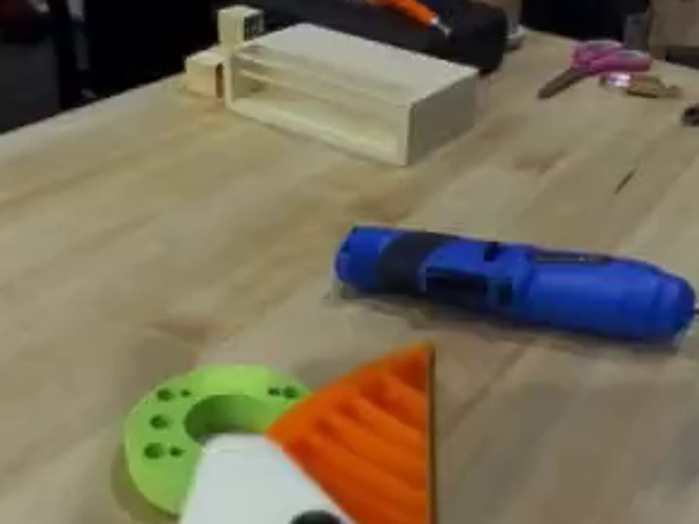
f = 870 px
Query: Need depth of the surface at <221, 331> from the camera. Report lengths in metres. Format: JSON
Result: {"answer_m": 0.485}
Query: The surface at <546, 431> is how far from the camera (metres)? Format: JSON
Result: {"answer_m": 0.419}
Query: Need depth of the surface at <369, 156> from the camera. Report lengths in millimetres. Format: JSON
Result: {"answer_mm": 696}
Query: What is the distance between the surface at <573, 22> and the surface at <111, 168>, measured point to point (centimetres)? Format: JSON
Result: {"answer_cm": 122.6}
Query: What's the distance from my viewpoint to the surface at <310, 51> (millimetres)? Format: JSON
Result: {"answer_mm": 748}
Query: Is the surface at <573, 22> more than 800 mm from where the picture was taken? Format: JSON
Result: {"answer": true}
